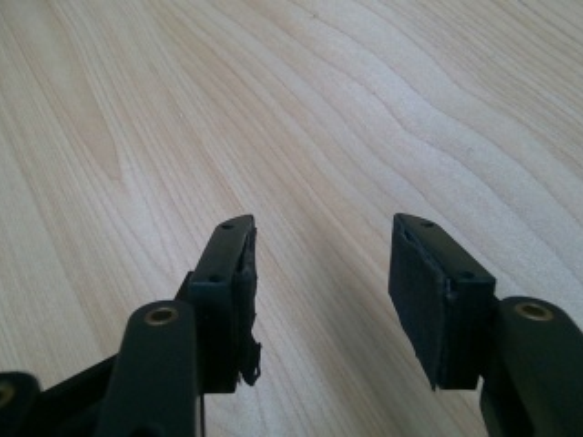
| Euclidean distance pixel [132, 241] to the bare wooden table near [361, 110] | 10.7 centimeters |
| camera-nearest of the bare wooden table near [361, 110] and pixel [498, 230] | Pixel [498, 230] |
| depth reading for pixel [132, 241] | 16.2 centimeters |
| distance to pixel [288, 177] minus distance to pixel [90, 406] | 9.7 centimeters |
| distance from camera to pixel [217, 82] | 17.5 centimeters |
| viewer distance to pixel [381, 259] | 14.1 centimeters |
| pixel [567, 268] camera range | 12.9 centimeters |
